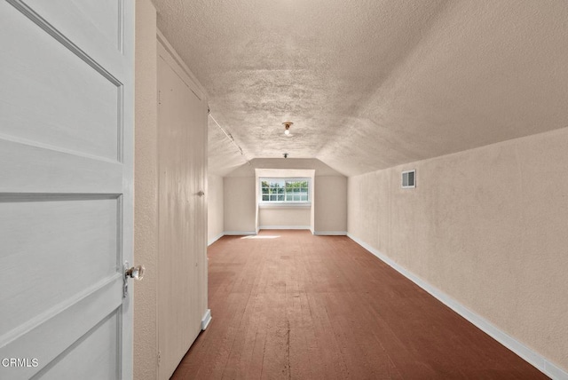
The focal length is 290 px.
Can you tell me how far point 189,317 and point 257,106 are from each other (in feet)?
6.78

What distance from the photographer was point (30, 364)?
0.56m

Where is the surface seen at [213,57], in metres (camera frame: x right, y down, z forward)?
(-0.47, -0.89, 1.95)

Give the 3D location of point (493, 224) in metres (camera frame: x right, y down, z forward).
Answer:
(1.75, 0.28, 2.42)

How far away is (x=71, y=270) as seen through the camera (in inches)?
27.5

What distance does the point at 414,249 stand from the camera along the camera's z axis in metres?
3.96

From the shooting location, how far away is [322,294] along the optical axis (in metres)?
3.46

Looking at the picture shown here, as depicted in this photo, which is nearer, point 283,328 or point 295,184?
point 283,328

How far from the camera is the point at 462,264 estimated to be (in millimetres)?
2850

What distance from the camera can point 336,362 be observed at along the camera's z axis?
2.07m

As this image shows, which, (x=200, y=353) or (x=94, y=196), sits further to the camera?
(x=200, y=353)

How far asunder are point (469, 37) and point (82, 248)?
1847mm

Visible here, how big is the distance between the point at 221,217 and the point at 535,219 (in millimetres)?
6951

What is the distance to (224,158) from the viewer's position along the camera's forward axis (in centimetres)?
600

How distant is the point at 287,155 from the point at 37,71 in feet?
20.1

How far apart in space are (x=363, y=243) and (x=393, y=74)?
493 centimetres

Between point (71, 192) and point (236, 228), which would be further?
point (236, 228)

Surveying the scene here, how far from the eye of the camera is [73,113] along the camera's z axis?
695 mm

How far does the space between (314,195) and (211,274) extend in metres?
4.45

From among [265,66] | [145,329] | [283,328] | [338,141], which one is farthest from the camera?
[338,141]

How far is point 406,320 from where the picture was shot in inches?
108

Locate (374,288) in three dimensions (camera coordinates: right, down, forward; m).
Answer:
(1.14, 1.24, 3.68)

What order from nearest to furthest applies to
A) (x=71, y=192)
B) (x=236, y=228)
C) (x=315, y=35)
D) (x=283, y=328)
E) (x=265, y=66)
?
(x=71, y=192)
(x=315, y=35)
(x=265, y=66)
(x=283, y=328)
(x=236, y=228)
